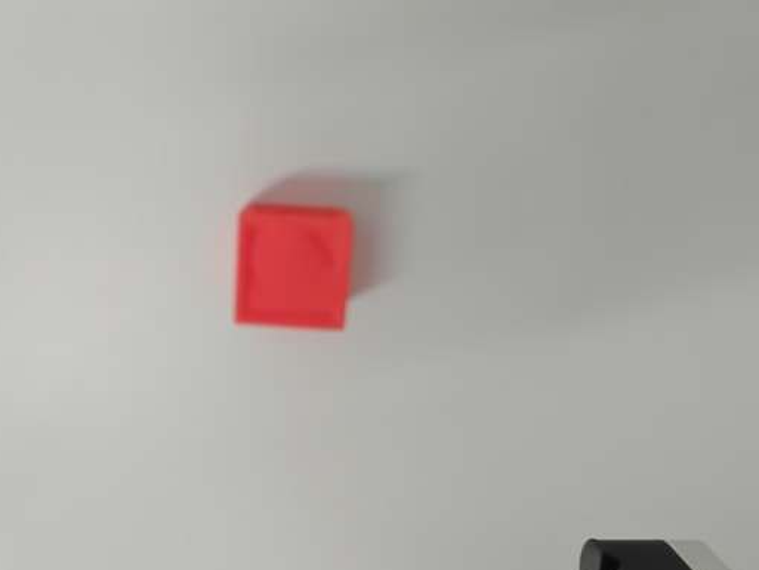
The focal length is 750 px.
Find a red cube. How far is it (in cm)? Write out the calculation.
Position in the image: (293, 277)
Edge pixels: (238, 262), (349, 269)
Size in pixels = √((349 − 238)² + (269 − 262)²) = 111 px
Actual size ≈ 5.3 cm
Depth = focal length × actual size / size in pixels = 750 × 5.3 / 111 = 35.8 cm
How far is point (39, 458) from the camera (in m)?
0.440
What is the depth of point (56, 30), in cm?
37.5
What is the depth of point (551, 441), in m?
0.436
